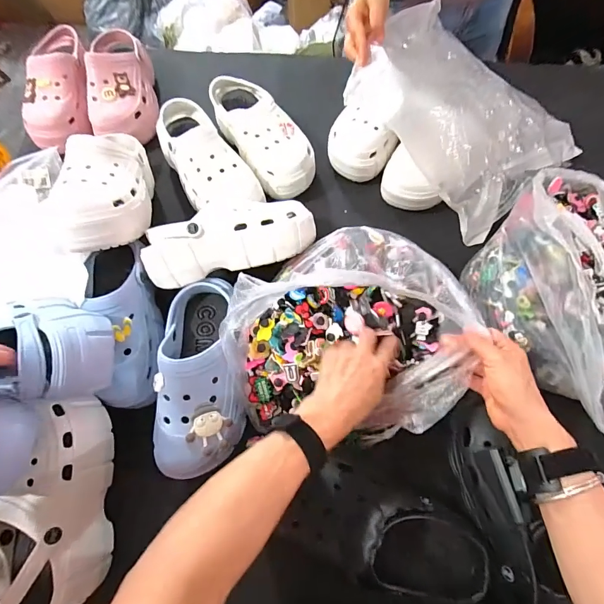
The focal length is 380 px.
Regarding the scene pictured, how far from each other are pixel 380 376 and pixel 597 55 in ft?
5.011

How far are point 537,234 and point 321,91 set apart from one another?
512 mm

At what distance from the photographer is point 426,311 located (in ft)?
1.605

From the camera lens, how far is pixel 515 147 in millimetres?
599

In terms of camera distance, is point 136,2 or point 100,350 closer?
point 100,350

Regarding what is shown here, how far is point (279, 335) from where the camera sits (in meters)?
0.498

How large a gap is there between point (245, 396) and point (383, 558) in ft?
0.815

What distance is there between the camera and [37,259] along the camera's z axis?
0.587m

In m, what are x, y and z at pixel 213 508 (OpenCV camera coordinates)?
(-0.064, 0.148, 0.272)

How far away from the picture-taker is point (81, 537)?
0.424 metres

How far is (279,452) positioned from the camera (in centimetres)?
32.9

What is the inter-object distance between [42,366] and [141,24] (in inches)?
75.89

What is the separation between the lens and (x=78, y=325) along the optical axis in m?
0.408

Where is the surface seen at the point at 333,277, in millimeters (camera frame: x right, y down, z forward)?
(37, -29, 452)

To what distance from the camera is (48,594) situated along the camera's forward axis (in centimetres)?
39.1

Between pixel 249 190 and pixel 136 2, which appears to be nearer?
pixel 249 190

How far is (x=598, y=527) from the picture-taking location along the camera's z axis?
293mm

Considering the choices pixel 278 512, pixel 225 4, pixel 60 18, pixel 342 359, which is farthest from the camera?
pixel 60 18

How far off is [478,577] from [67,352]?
1.617 ft

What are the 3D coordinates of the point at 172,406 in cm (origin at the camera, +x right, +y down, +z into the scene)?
(-15.6, 12.6, 45.6)

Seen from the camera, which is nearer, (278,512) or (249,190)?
(278,512)

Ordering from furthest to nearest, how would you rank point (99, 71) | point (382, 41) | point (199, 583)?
point (99, 71), point (382, 41), point (199, 583)

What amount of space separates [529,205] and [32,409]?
68.9cm
